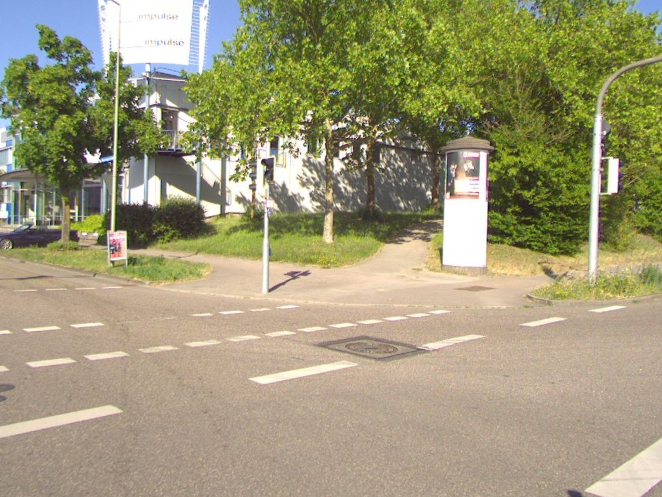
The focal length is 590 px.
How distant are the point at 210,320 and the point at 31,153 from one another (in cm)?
1920

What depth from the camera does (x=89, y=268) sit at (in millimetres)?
17914

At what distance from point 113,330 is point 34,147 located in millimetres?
16956

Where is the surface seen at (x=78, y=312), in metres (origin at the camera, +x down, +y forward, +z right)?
(1.08, 9.82, -4.37)

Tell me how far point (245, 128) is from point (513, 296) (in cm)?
1414

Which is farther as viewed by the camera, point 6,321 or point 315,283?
point 315,283

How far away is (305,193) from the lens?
4767cm

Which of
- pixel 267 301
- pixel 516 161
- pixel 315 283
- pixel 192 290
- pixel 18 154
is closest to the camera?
pixel 267 301

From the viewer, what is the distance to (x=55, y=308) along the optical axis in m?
10.2

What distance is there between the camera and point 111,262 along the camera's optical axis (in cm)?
1816

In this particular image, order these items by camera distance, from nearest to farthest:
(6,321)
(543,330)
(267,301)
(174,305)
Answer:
(6,321) < (543,330) < (174,305) < (267,301)

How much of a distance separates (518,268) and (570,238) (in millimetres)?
5357

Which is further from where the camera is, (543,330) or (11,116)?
(11,116)

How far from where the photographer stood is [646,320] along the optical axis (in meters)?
11.1

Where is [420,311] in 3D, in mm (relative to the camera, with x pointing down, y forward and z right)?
(1152, 11731, 1701)

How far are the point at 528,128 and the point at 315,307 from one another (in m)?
16.1

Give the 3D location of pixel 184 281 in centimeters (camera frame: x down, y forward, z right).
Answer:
(85, 1568, -397)

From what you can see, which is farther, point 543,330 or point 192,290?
point 192,290

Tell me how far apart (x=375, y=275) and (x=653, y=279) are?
709cm

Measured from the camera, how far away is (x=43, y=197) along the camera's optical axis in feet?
152

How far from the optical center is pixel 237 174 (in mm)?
24436

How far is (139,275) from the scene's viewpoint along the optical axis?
1562 centimetres

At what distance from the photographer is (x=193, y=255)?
24370mm
